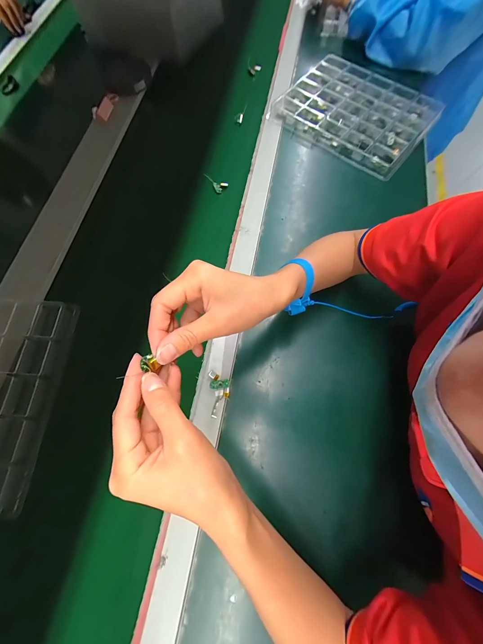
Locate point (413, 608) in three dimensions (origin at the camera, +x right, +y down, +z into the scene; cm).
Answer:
(14.4, 24.0, 21.7)

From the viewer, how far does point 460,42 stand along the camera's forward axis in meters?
0.57

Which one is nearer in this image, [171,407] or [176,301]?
[171,407]

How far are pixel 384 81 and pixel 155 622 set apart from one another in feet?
3.31

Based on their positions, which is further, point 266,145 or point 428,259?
point 266,145

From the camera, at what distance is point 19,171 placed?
915 mm

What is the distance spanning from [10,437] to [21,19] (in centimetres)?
104.6

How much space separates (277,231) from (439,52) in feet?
1.87

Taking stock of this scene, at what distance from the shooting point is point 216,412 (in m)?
0.37

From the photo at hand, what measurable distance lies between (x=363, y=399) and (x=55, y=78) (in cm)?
120.1

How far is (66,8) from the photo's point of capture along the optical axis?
646 mm

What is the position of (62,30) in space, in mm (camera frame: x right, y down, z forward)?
(-476, -775, 688)

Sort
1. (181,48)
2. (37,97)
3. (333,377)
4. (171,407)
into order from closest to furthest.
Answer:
1. (171,407)
2. (333,377)
3. (181,48)
4. (37,97)

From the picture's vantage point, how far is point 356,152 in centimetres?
51.9

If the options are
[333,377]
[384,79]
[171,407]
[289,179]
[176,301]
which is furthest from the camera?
[384,79]

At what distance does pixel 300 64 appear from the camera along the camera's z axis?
2.517ft

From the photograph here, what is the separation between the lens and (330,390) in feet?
1.34

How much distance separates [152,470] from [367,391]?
13.11 inches

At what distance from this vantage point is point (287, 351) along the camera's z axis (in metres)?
0.42

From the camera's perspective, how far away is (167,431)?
180mm

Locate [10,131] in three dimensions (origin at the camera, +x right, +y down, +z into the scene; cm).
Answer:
(-79.0, -65.0, 88.4)

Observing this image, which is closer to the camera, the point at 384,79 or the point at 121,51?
the point at 384,79

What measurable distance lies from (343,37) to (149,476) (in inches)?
42.12
